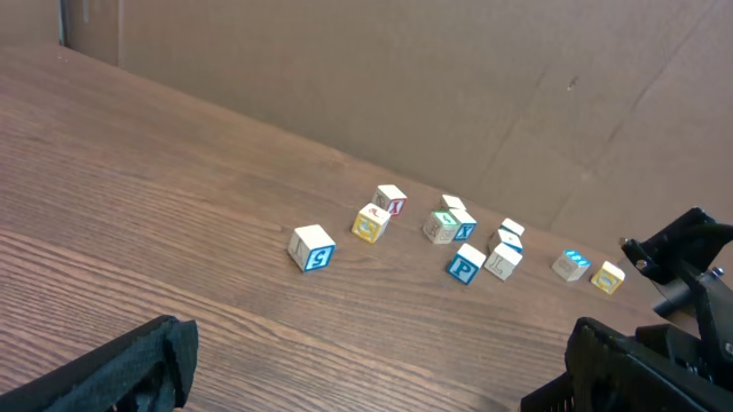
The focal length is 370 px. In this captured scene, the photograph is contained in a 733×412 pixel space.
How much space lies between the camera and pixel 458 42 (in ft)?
1.75

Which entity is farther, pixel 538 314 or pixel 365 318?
pixel 538 314

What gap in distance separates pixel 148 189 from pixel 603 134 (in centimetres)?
61.9

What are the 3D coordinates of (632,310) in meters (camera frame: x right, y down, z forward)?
(0.370, 0.145, 0.514)

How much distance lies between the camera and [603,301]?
0.51 meters

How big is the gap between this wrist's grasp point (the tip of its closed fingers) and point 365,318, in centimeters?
24.5

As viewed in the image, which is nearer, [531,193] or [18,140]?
[18,140]

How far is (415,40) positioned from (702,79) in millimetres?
402

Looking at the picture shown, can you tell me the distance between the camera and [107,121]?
0.45 metres

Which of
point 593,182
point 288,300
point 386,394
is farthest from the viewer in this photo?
point 593,182

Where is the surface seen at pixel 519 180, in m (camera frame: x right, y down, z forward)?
(0.253, -0.045, 0.619)

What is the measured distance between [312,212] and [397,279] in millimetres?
130

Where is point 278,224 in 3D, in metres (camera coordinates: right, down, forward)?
(-0.095, 0.019, 0.399)

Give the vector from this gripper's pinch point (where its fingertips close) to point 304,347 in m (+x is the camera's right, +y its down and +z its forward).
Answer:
(-0.048, 0.074, 0.191)

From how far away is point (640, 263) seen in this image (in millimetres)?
209

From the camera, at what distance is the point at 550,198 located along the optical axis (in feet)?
2.06

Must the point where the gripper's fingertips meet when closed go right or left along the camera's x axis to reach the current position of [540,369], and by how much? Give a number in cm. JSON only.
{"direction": "right", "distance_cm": 16.6}

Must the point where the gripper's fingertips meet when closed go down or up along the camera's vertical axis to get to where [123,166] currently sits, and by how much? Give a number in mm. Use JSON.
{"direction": "up", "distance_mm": 76}

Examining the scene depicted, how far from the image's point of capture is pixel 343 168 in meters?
0.57

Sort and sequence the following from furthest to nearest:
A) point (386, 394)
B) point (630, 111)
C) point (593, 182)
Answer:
1. point (593, 182)
2. point (630, 111)
3. point (386, 394)

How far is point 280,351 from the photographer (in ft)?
0.90

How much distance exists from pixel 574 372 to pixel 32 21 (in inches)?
31.01

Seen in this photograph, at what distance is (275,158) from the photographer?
51.9cm

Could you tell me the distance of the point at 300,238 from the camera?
1.141 ft

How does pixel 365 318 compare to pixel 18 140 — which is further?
pixel 18 140

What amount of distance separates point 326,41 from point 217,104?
21.8 centimetres

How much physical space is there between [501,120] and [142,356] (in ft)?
1.92
